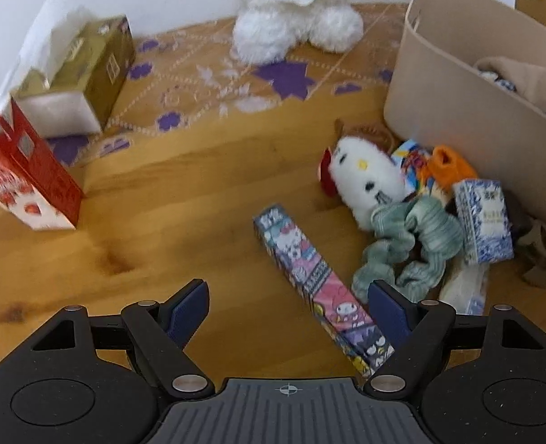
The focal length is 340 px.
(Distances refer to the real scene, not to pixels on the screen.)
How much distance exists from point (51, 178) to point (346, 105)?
27.6cm

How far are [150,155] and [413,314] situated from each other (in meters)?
0.263

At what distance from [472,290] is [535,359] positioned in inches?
6.72

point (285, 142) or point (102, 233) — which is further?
point (285, 142)

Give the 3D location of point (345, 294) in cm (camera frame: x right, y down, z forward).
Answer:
(4.7, 4.7, 21.1)

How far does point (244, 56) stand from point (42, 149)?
22.5cm

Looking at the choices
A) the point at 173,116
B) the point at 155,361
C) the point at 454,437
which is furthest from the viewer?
the point at 173,116

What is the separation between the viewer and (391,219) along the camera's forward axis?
0.211 metres

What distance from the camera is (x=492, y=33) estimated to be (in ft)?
0.912

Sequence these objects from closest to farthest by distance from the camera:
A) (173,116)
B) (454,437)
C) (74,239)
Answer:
1. (454,437)
2. (74,239)
3. (173,116)

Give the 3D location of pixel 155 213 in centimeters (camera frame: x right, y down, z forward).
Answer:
(-9.6, -0.6, 26.2)

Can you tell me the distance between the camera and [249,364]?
211 mm

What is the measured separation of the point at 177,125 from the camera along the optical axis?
0.304 meters

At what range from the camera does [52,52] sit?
0.230 metres

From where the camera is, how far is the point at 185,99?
0.320 metres

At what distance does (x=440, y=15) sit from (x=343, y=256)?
295 millimetres

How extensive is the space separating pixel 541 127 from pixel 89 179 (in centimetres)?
37.0

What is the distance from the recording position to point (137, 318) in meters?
0.086

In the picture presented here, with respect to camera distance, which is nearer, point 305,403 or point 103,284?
point 305,403

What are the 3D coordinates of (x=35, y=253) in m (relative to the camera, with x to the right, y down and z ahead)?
(-0.212, 0.031, 0.245)

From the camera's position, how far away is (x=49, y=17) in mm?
223

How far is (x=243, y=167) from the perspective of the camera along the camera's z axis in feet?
0.924

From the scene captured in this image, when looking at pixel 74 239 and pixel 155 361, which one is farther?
pixel 74 239
